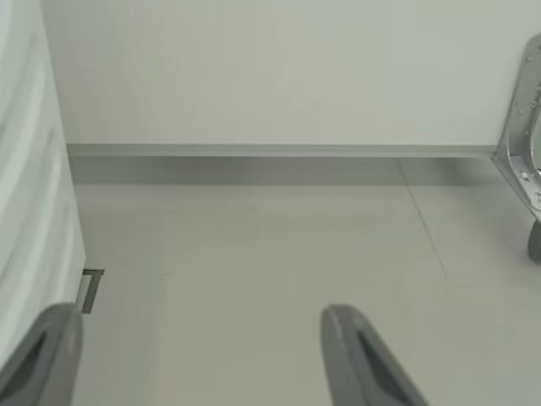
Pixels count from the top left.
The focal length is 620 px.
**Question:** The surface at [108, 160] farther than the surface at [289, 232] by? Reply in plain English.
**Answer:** 159 mm.

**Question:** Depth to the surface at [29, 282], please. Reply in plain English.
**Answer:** About 516 mm from the camera.

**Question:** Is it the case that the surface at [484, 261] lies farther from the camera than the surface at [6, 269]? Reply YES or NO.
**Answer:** YES

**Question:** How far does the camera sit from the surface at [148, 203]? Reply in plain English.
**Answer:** 938 mm.

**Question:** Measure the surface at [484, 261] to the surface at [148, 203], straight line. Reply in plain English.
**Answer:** Best guess: 479 mm.

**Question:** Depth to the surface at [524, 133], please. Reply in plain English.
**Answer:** It's roughly 929 mm from the lens.

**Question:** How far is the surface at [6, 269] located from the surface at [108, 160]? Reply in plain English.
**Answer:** About 601 mm apart.

